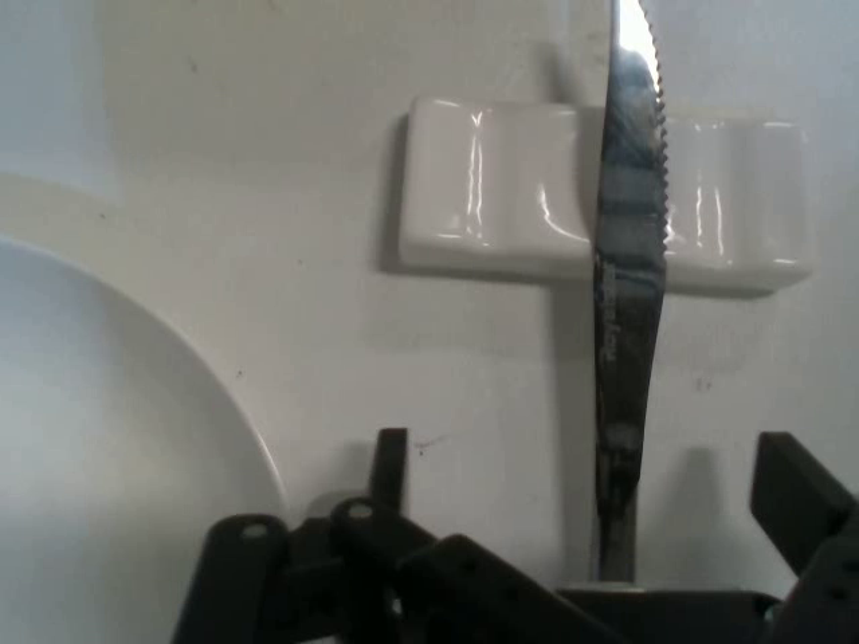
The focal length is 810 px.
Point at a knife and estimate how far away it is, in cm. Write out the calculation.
Location: (634, 175)
Opposite edges: (593, 289), (663, 291)
Size in pixels = sqrt((663 - 593)^2 + (291 - 289)^2) = 70 px
Real size ≈ 1.6 cm
Distance = focal length * real size / size in pixels = 810 * 1.6 / 70 = 18.5 cm
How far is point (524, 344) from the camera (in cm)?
21.4
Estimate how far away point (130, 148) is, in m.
0.22
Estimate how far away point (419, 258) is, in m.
0.21
